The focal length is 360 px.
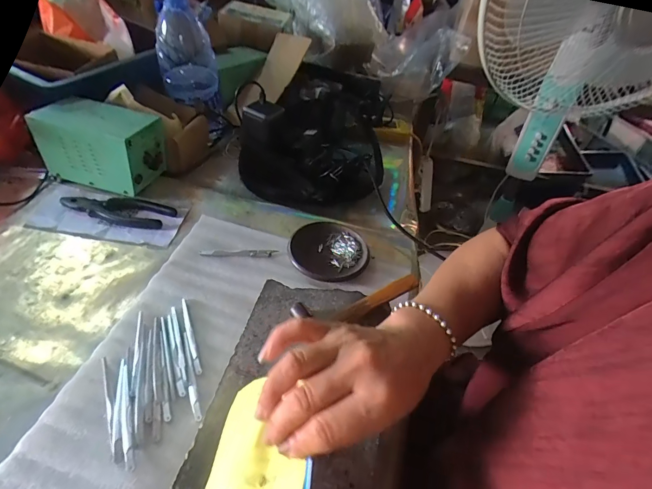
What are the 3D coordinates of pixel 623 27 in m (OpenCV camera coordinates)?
(0.357, -0.260, 0.436)

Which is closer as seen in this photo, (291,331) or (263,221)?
(291,331)

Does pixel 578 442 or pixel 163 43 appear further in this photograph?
pixel 163 43

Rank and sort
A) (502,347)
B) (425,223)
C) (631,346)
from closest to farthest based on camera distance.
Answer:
(631,346) → (502,347) → (425,223)

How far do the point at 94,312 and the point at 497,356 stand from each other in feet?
1.484

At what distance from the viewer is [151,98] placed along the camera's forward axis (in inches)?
27.09

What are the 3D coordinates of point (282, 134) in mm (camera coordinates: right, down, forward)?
(-77, -195, 642)

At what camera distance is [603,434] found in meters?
0.204

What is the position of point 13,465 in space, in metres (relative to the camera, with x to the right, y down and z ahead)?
(-0.273, 0.192, 0.317)

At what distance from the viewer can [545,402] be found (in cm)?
23.5

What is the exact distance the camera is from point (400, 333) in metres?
0.281

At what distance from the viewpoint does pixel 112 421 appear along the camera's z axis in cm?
34.6

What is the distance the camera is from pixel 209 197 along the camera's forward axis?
59.4cm

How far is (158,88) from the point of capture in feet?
2.246

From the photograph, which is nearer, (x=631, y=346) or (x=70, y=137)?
(x=631, y=346)

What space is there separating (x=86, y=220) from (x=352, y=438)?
509 millimetres

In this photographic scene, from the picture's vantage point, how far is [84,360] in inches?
15.38

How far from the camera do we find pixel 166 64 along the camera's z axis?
656 millimetres

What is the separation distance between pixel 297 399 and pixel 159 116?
534 mm

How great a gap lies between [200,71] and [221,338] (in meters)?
0.534

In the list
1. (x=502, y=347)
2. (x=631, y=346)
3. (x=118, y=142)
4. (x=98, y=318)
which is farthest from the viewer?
(x=118, y=142)

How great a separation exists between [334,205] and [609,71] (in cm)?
44.4

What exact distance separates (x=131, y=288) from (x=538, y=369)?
0.447 m
